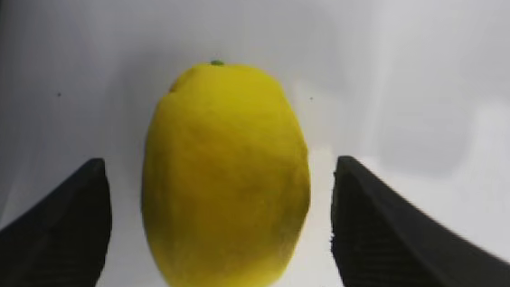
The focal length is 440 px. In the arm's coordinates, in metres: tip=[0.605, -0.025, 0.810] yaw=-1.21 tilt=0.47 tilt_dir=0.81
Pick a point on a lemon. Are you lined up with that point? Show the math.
Lemon: at (225, 184)
Spot straight below the gripper: (218, 188)
Gap right in the image ≈ 0.005 m
Gap up in the image ≈ 0.005 m
Image right, in the arm's axes = (cos(yaw), sin(yaw)) = (cos(-1.21), sin(-1.21)) = (0.353, -0.936)
Image up, in the arm's axes = (-sin(yaw), cos(yaw)) = (0.936, 0.353)
Move = gap right × image right + gap up × image up = 0.005 × (0.353, -0.936) + 0.005 × (0.936, 0.353) = (0.006, -0.003) m
New position = tip + move = (0.605, -0.025) + (0.006, -0.003) = (0.611, -0.028) m
Length of the move = √(0.006² + (-0.003)²) = 0.007 m
Lined up (within 0.02 m)? 0.007 < 0.02, so yes
